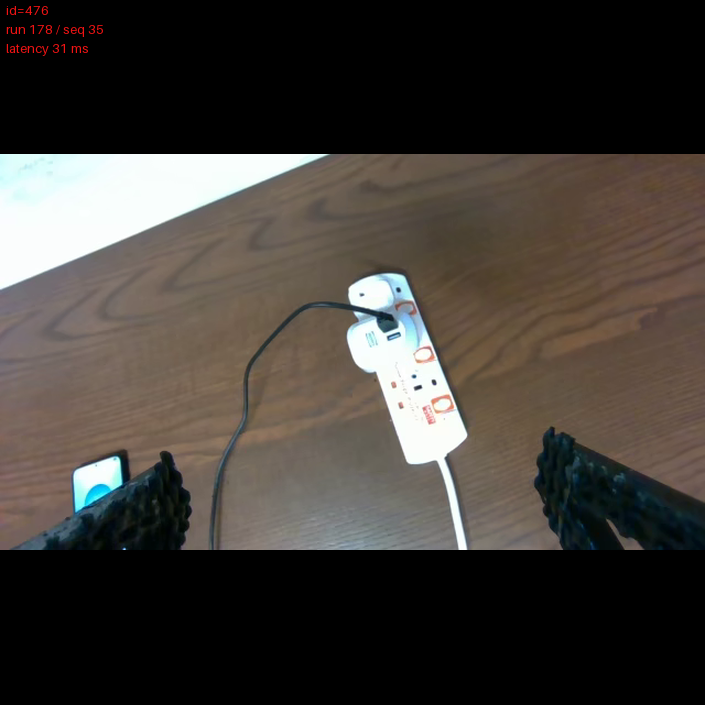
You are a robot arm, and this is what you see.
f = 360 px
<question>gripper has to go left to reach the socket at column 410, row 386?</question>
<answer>no</answer>
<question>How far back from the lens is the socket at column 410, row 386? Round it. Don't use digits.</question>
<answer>fourteen inches</answer>
